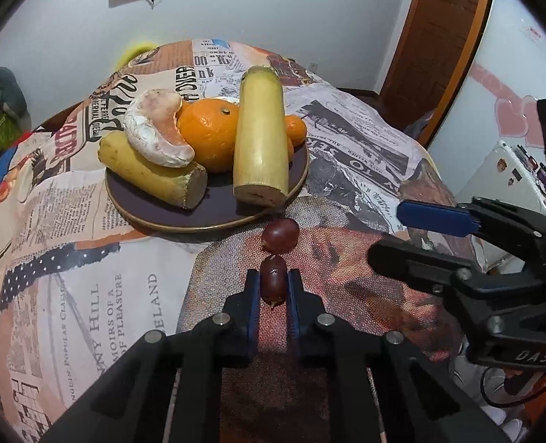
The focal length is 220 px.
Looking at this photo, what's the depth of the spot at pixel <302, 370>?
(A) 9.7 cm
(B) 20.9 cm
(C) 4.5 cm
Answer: A
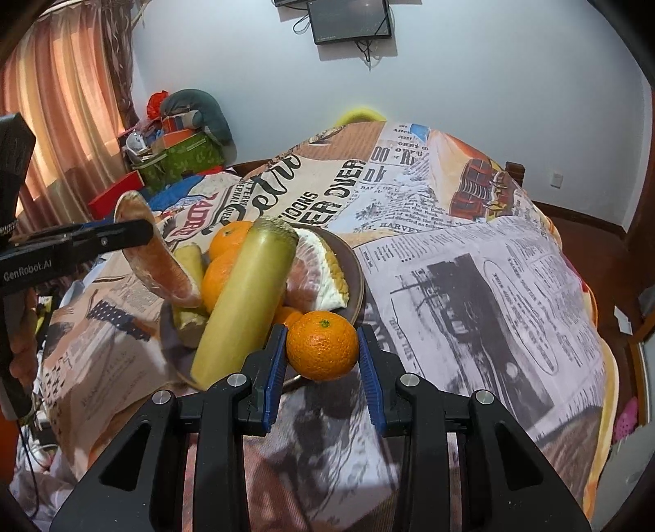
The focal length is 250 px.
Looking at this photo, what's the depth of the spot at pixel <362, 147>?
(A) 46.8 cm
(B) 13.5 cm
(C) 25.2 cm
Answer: A
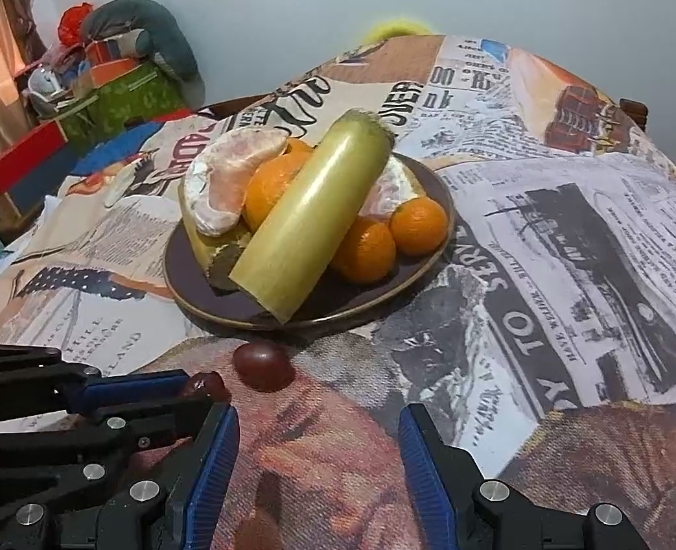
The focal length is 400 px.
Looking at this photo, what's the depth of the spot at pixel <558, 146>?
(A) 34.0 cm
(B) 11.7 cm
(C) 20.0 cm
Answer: A
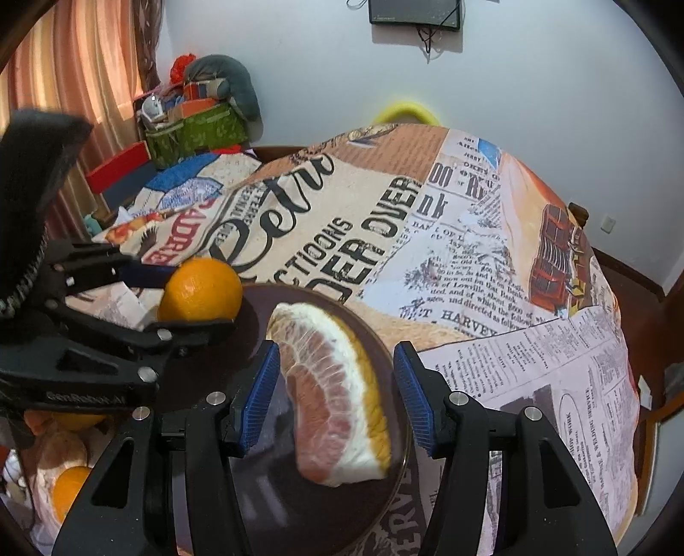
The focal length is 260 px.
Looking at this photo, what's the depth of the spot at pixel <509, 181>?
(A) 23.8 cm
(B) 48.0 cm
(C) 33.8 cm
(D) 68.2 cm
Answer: C
